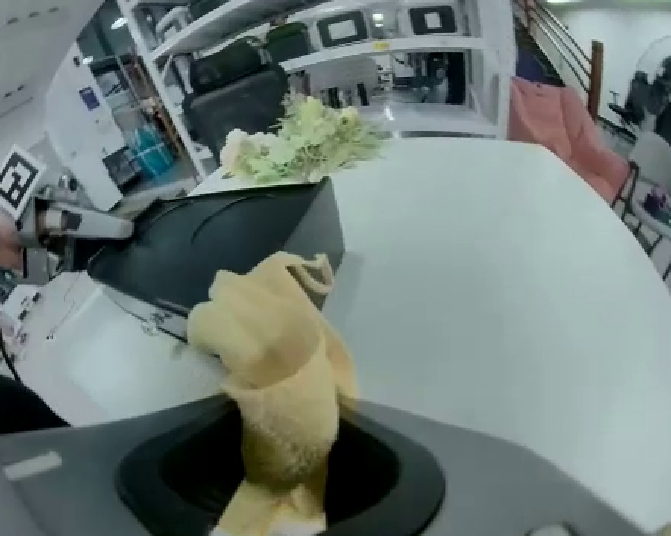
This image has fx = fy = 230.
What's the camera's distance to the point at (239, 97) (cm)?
89.2
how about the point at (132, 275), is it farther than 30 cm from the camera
No
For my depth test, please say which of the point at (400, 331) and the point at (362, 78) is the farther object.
point at (362, 78)
